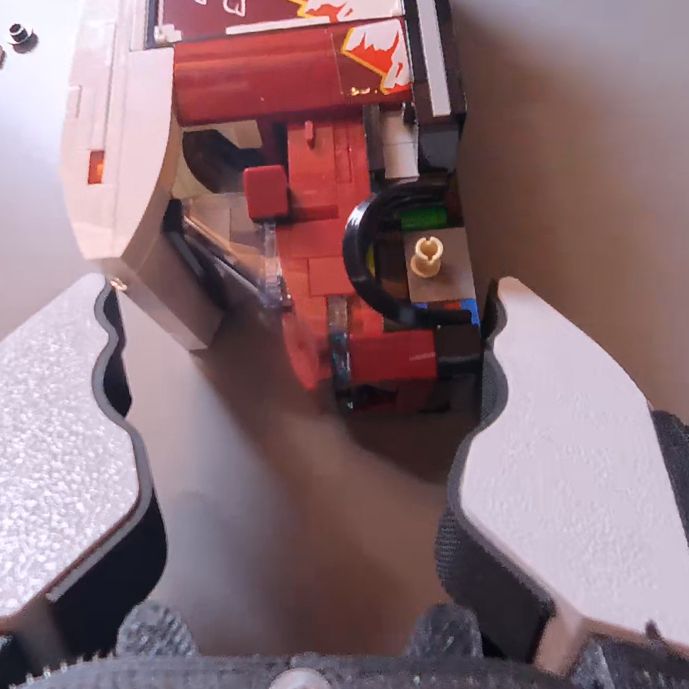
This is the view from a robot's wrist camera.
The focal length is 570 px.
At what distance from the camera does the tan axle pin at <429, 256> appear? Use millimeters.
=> I'd estimate 112 mm.
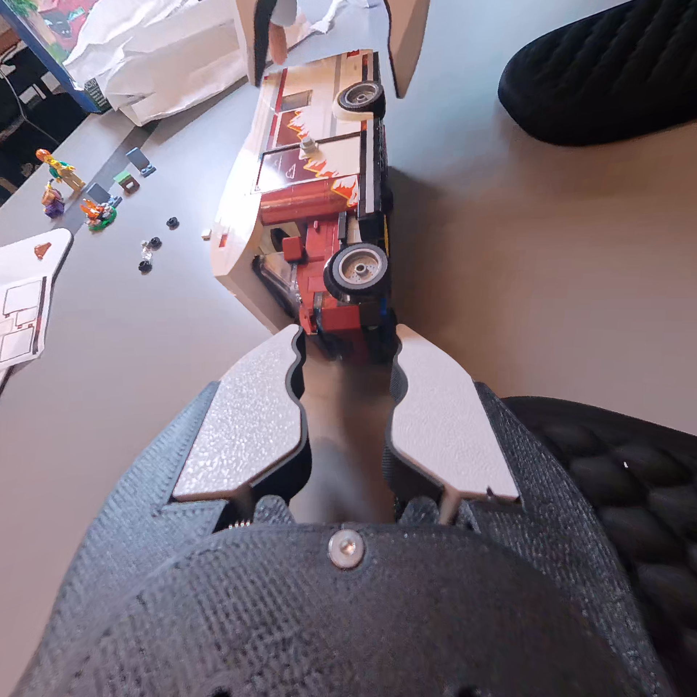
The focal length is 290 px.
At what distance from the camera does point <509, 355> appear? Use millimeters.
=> I'd estimate 148 mm.
